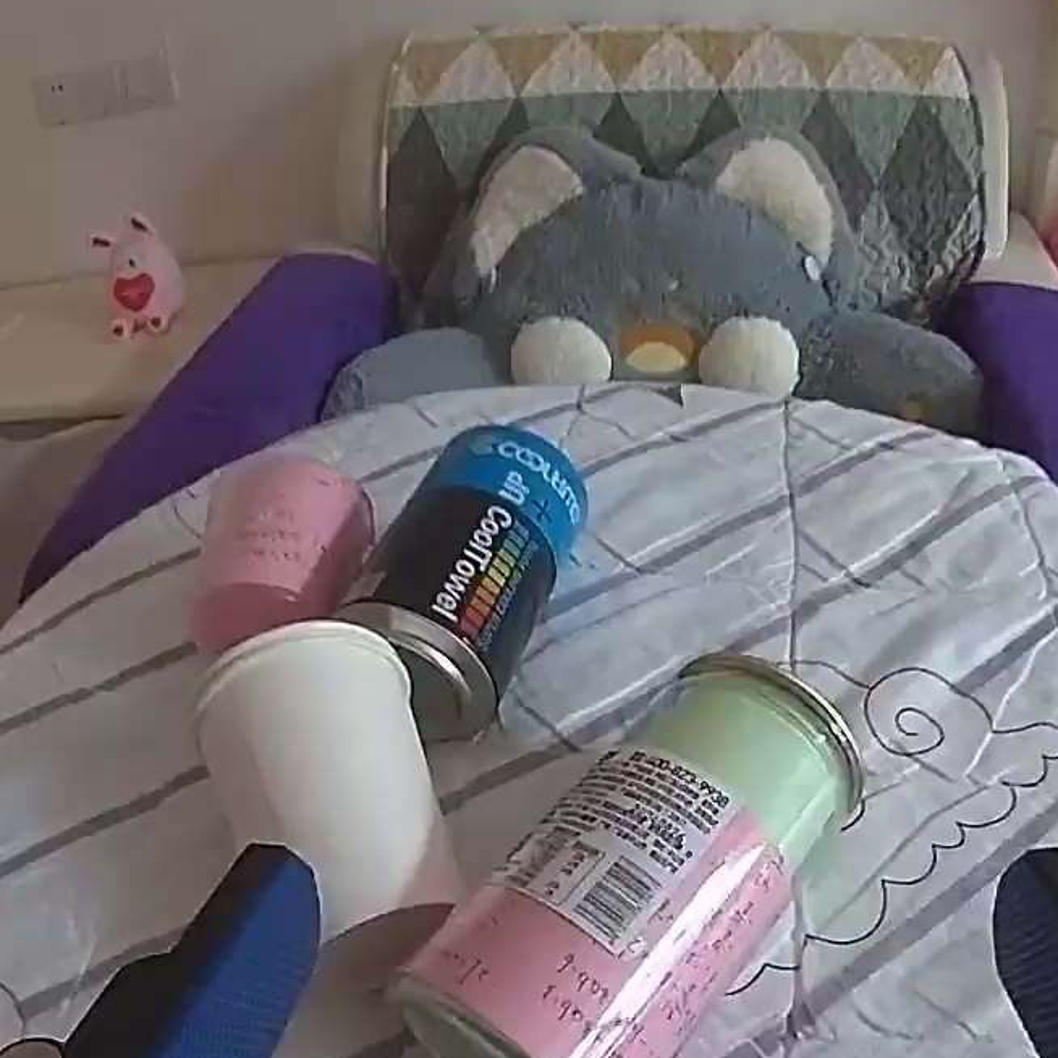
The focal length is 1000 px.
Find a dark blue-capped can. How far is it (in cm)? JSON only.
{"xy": [452, 589], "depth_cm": 32.1}
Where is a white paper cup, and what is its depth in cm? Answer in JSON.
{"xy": [309, 743], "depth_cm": 26.7}
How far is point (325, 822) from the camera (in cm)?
25.5
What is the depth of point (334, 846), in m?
0.25
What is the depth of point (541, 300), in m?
0.94
